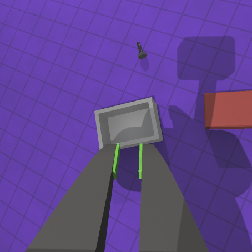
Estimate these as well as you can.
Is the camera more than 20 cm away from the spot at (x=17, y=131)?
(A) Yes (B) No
(A)
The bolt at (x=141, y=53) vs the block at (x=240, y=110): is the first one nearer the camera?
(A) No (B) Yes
(A)
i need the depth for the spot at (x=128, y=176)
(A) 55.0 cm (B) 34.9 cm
(B)
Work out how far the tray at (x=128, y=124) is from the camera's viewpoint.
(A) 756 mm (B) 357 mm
(B)
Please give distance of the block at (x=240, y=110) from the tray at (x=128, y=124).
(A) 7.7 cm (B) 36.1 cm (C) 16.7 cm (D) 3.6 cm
(C)
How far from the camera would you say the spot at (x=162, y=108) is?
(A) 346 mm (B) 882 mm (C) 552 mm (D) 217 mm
(A)
